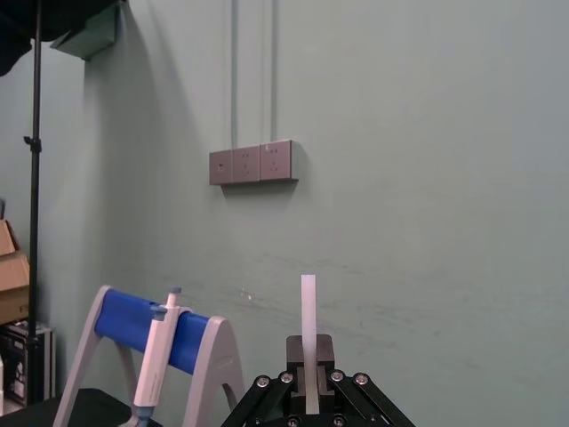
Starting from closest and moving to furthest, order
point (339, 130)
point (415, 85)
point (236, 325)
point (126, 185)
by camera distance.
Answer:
point (415, 85)
point (339, 130)
point (236, 325)
point (126, 185)

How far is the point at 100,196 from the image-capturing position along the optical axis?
1.327 m

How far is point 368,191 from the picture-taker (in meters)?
0.708

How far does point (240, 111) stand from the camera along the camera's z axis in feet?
2.978

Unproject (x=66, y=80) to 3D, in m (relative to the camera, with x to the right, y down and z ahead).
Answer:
(-0.962, -0.602, 1.504)

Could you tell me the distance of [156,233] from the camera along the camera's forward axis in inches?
44.03

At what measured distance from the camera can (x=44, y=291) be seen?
1626mm

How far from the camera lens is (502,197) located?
57.3 centimetres

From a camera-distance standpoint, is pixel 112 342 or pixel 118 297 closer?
pixel 118 297

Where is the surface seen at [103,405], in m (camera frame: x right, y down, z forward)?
(-0.387, 0.391, 0.728)

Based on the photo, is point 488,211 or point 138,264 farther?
point 138,264

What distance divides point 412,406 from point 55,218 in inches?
63.11

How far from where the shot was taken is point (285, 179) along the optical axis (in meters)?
0.791

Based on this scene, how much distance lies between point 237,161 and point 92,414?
62.3cm

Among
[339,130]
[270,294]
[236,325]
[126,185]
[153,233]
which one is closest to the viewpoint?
[339,130]

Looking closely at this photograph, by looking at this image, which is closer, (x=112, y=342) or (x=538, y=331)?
(x=538, y=331)

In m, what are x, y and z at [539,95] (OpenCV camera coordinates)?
(0.395, -0.194, 0.545)

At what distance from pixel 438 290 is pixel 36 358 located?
1.129 meters

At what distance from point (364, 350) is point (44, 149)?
5.584 feet

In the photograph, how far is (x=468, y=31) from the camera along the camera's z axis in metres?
0.602

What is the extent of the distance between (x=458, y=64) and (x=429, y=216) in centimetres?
27.2

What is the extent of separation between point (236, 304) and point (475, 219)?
598 mm

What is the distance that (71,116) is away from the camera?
1469mm
